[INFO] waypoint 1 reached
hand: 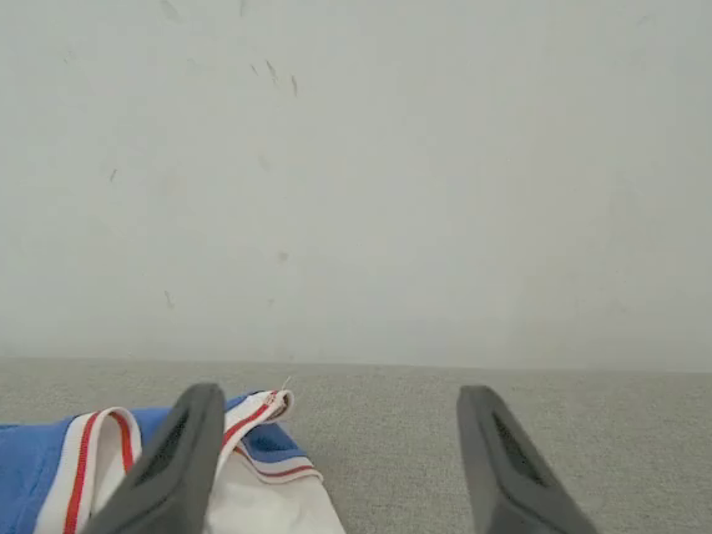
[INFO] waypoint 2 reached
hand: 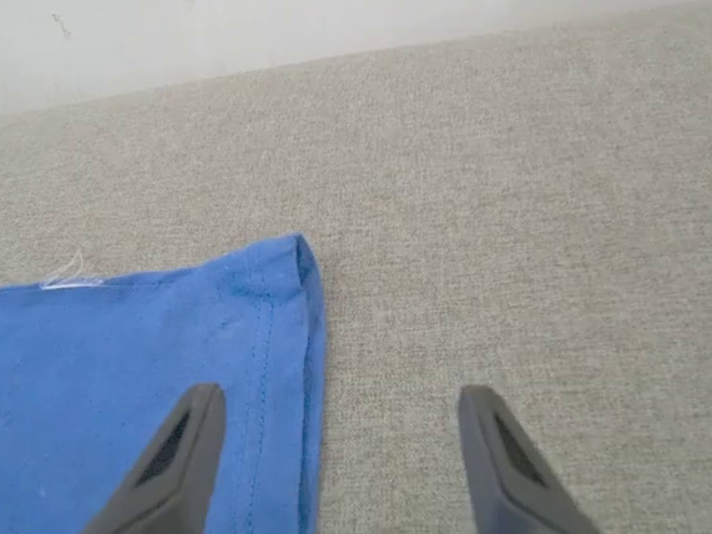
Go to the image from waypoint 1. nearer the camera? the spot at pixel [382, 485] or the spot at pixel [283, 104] The spot at pixel [382, 485].
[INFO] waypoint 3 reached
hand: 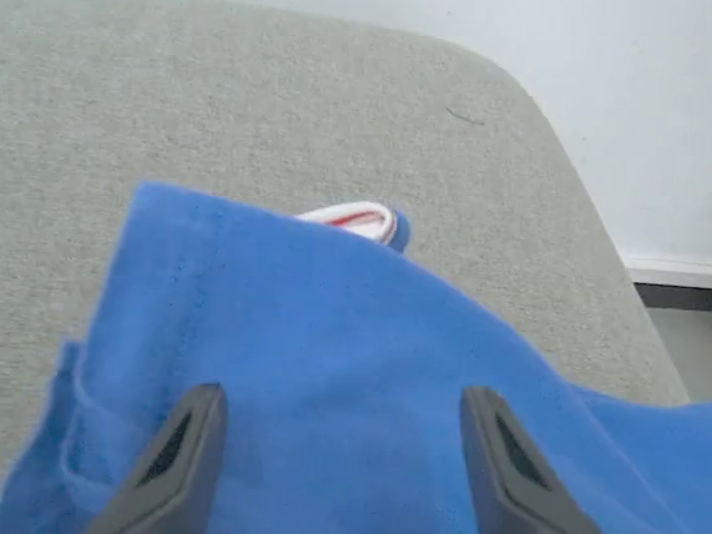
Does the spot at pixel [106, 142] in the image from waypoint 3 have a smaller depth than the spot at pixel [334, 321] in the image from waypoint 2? No.
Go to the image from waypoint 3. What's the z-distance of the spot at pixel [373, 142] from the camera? 28.0 centimeters.
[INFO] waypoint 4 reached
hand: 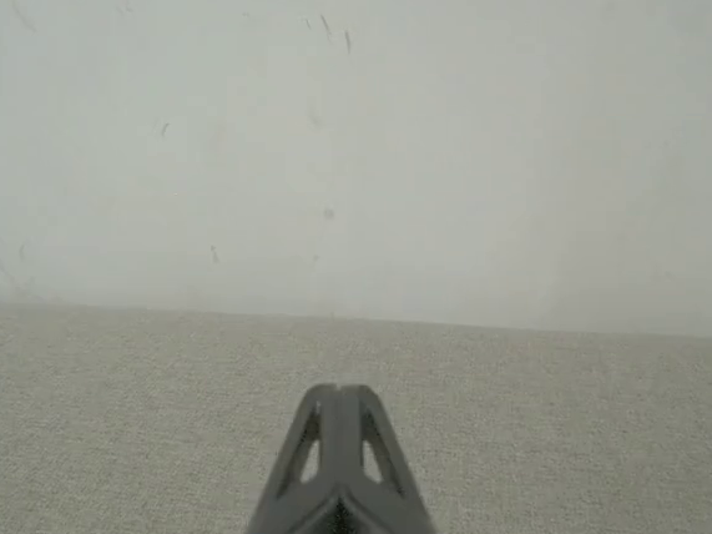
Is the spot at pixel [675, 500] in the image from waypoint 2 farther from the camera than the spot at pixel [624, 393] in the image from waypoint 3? No.
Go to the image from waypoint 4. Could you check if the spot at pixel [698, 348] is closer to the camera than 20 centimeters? No.
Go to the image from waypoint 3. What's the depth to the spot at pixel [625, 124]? 60.6 centimeters.
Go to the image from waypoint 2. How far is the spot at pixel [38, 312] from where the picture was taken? 22.0 centimeters.
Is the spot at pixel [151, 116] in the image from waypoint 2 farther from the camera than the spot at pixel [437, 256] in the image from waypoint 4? No.
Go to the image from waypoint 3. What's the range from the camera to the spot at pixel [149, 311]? 12.0 centimeters.
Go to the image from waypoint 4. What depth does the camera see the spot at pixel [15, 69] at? 59.1 centimeters.
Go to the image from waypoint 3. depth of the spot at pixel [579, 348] 22.7 centimeters.
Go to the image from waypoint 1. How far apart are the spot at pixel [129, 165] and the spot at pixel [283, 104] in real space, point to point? 15.8 centimeters.
